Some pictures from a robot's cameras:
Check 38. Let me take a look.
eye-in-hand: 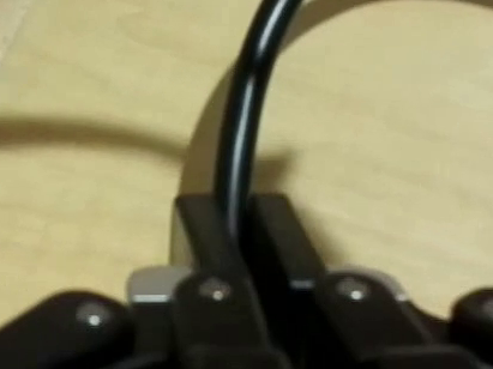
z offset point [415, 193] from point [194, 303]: 0.08 m.
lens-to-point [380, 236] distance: 0.20 m.
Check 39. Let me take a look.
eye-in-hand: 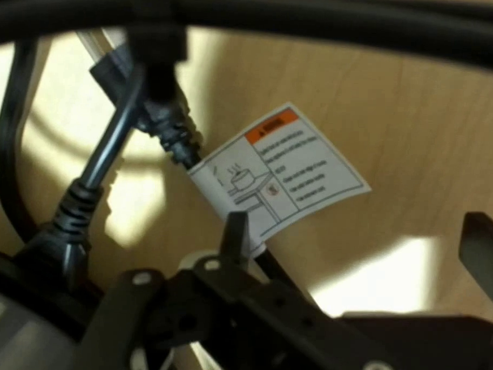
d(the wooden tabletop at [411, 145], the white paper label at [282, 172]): 0.06 m.
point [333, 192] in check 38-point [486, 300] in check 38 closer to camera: Point [486, 300] in check 38.
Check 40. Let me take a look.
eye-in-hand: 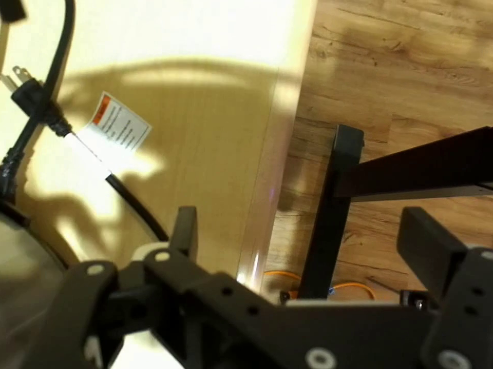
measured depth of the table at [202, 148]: 0.33 m.
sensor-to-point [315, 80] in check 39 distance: 0.16 m.
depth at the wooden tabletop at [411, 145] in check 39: 0.16 m.
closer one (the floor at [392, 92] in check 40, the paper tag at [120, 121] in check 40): The paper tag.
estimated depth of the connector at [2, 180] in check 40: 0.28 m.
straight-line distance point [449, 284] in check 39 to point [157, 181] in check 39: 0.14 m.
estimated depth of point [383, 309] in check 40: 0.10 m.
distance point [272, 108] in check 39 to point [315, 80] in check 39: 0.02 m.
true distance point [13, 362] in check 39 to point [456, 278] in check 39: 0.18 m.
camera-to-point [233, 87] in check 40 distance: 0.33 m.
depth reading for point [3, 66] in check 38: 0.23 m.
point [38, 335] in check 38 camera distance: 0.11 m.
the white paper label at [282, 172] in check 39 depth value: 0.16 m.
